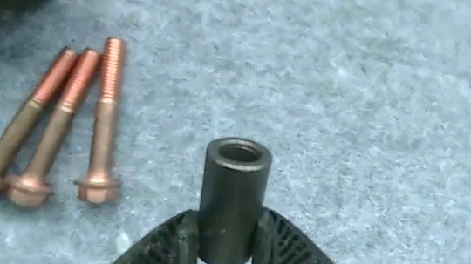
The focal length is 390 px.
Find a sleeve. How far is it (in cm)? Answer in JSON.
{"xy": [235, 181], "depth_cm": 10.6}
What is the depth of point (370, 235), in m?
0.197
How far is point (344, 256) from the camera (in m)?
0.197
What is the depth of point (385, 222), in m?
0.198
